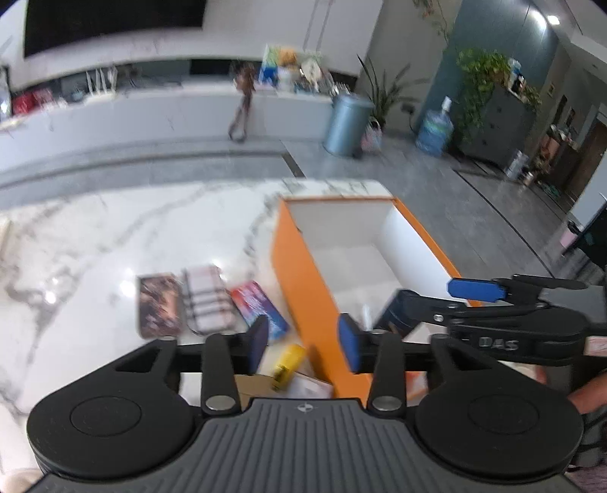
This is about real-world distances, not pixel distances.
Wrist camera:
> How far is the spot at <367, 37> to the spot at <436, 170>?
roughly 118cm
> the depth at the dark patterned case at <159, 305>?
The camera is 32cm from the dark patterned case at <159, 305>.
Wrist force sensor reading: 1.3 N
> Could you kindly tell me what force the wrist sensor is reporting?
The wrist force sensor is reporting 1.3 N.
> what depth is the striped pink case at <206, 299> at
It's 35cm away.
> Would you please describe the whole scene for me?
A black gripper with blue-tipped fingers reaches over a white marble-patterned table, where an open orange and white box sits near several small flat items. Another black gripper arm with a blue tip comes in from the right. Behind the table is a room with a grey tiled floor, a grey bin, a large water bottle and some green plants.
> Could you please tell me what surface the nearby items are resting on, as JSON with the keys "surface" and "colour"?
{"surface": "marble-patterned tabletop", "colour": "white with grey veins"}
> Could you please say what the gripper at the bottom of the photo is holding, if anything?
Nothing; its fingers are open.
